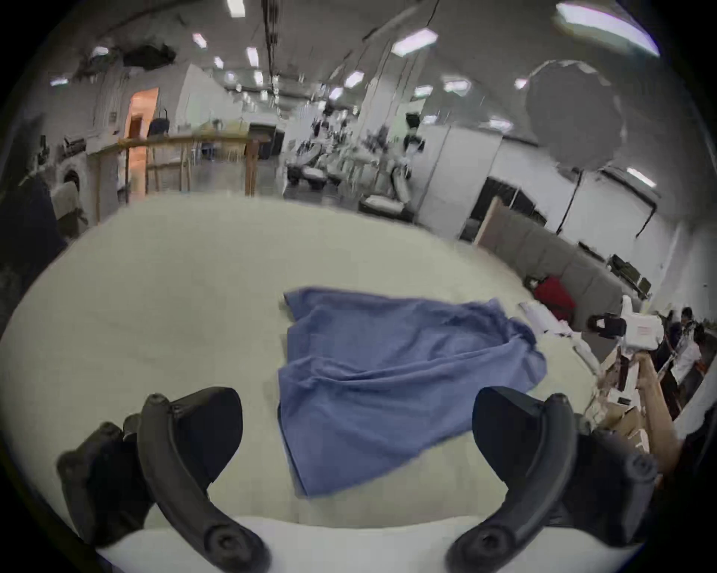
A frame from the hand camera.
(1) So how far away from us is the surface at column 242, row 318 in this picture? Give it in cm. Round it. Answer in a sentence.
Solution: The z-distance from the camera to the surface at column 242, row 318 is 29 cm.
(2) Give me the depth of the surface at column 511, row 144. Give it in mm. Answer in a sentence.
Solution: Along the camera's viewing axis, the surface at column 511, row 144 is 4969 mm out.
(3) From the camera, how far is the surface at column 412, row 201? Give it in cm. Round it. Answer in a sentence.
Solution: In this image, the depth of the surface at column 412, row 201 is roughly 352 cm.
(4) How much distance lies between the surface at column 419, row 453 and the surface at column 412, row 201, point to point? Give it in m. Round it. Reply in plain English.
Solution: Straight-line distance, the surface at column 419, row 453 to the surface at column 412, row 201: 3.86 m.
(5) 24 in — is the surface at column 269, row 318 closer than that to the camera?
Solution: Yes.
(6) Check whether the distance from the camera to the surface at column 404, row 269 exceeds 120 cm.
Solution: No.
